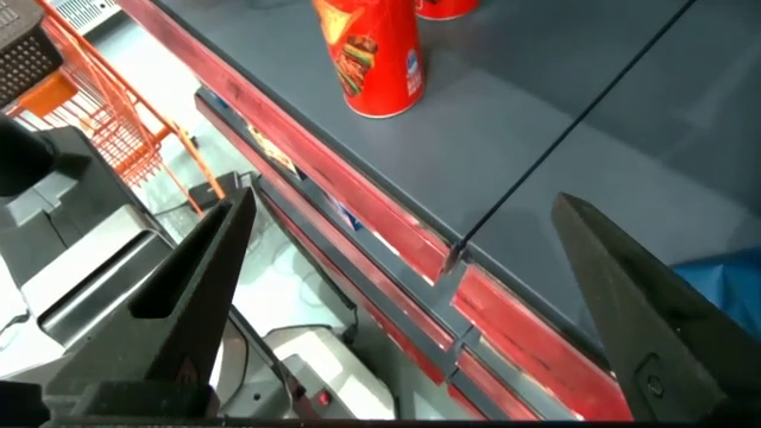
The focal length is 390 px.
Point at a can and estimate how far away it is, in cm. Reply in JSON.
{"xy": [369, 27], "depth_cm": 22.8}
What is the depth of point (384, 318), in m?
1.023
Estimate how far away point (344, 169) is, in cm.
29.5
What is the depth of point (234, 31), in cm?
40.1
